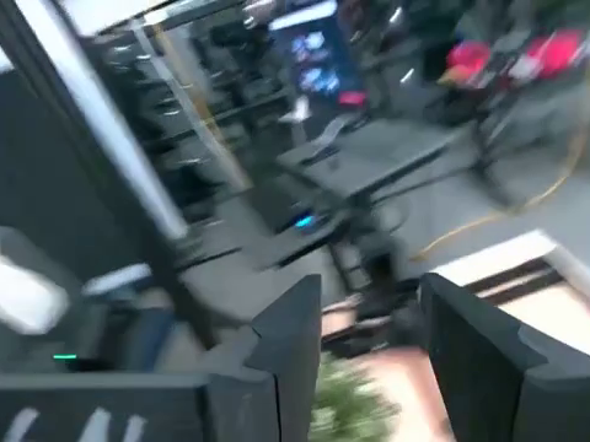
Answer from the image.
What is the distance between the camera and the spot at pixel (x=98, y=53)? 3.47 m
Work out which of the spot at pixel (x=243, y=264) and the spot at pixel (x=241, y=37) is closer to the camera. the spot at pixel (x=243, y=264)
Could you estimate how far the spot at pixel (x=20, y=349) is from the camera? 1.52 m
